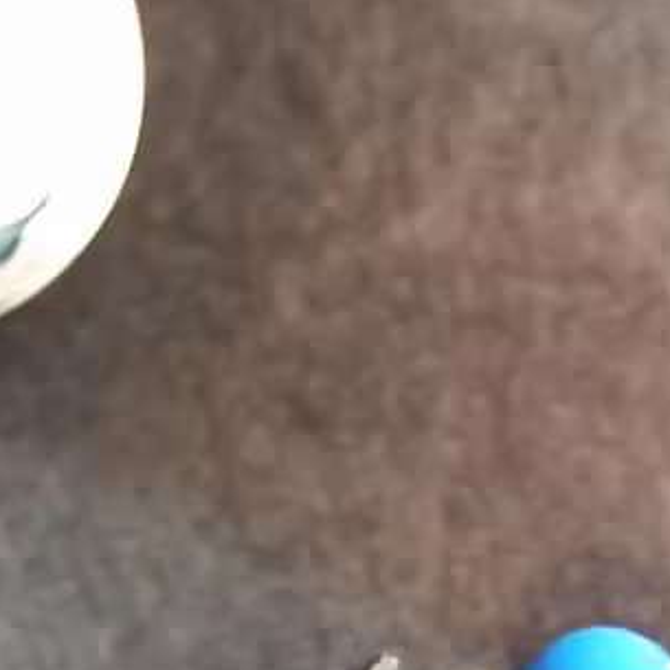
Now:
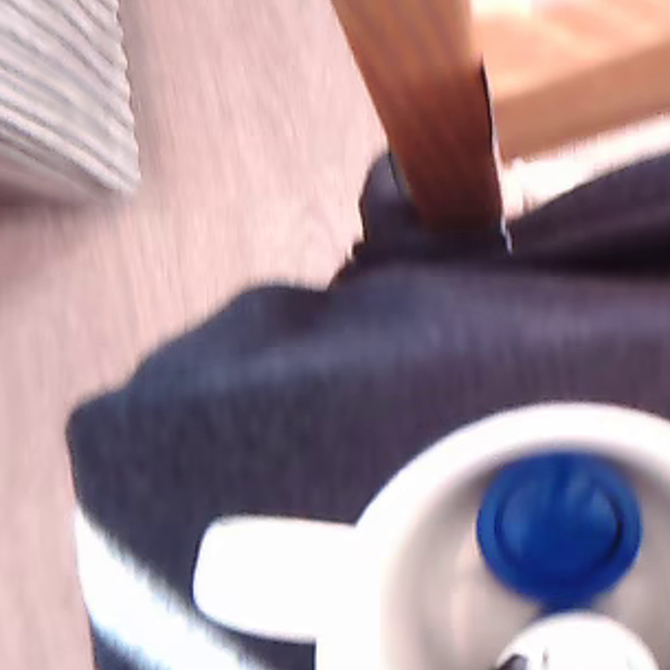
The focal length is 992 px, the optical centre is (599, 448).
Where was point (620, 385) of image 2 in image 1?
out of view
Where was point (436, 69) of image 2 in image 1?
out of view
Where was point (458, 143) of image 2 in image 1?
out of view
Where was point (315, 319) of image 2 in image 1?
out of view
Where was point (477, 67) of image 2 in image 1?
out of view
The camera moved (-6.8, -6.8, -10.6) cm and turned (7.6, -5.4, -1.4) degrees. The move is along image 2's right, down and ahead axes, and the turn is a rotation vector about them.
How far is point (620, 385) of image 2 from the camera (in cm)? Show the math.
In image 1: out of view, so can't triangulate
Estimated depth ≈ 23.9 cm
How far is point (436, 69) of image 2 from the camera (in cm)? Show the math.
In image 1: out of view, so can't triangulate
Estimated depth ≈ 23.4 cm
